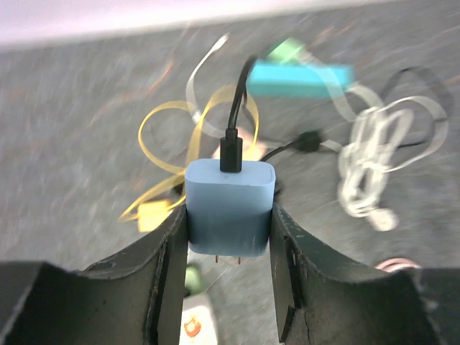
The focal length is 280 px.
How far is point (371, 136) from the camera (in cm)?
44.4
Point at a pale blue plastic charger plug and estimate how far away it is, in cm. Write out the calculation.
Pixel: (228, 204)
Edge pixels: (186, 205), (271, 210)
Span in the image = sqrt((271 - 186)**2 + (210 - 205)**2) = 85 px
Real span ~ 4.0 cm
Distance from the camera = focal length * real span / span in the image = 280 * 4.0 / 85 = 13.2 cm
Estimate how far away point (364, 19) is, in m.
0.494
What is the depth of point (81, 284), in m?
0.043
